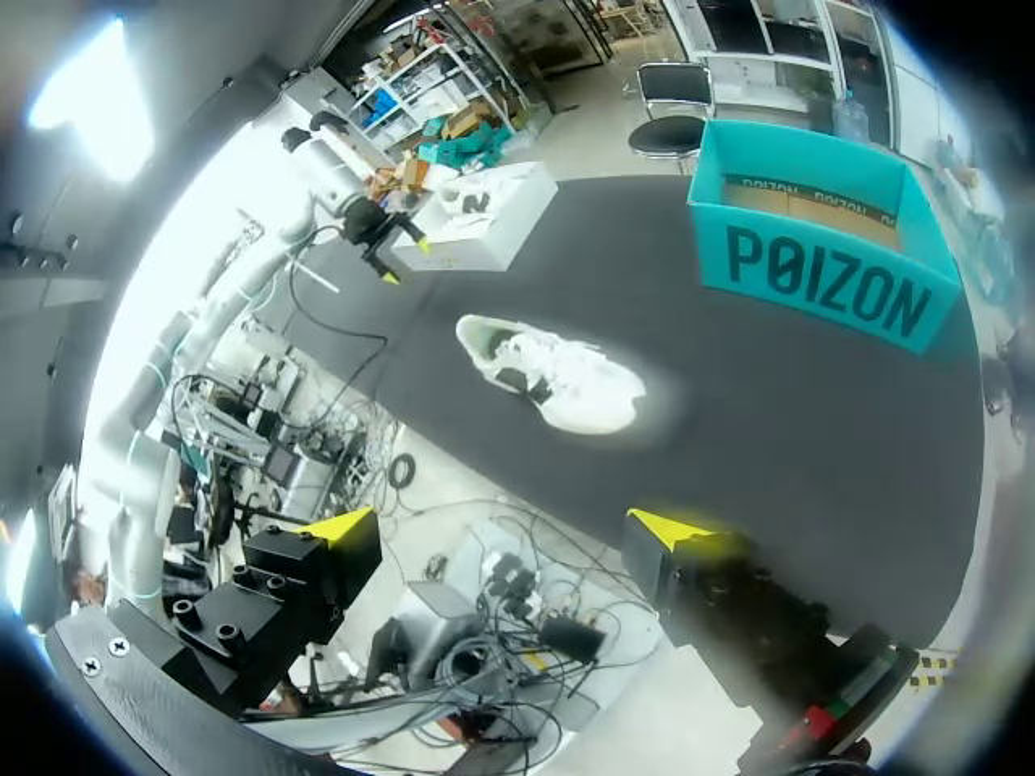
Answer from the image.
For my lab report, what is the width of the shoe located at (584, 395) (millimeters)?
93 millimeters
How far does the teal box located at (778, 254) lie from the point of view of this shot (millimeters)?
294 millimeters
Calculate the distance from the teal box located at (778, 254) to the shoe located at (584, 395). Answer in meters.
0.316 meters
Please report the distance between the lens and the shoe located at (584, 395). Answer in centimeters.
40.2 centimeters
